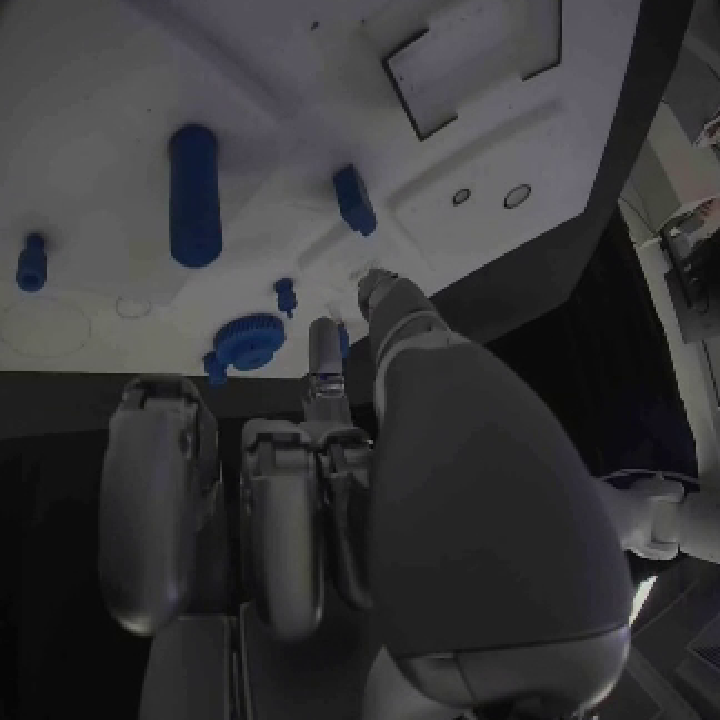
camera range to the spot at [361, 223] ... 14.3 cm.
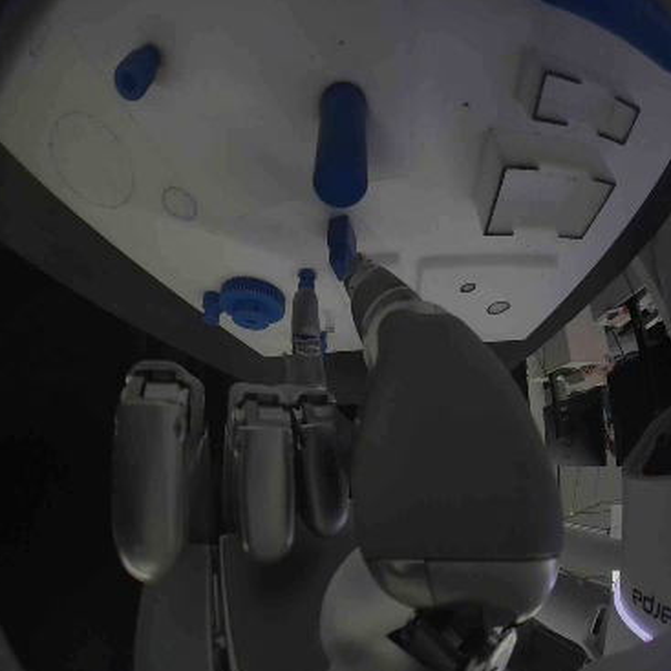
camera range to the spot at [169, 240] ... 15.6 cm.
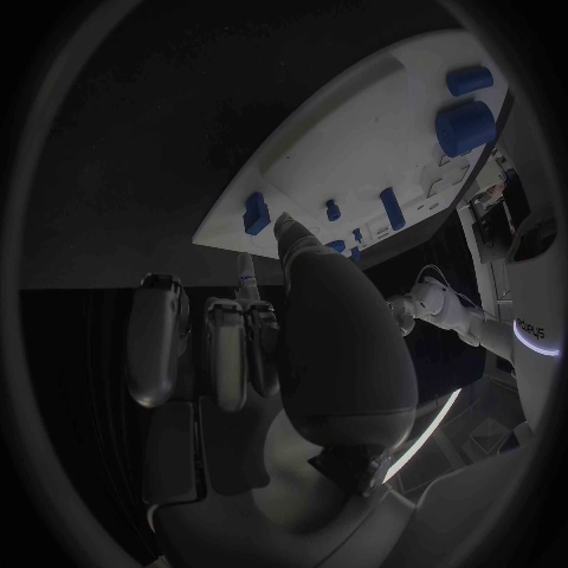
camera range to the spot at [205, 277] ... 28.5 cm.
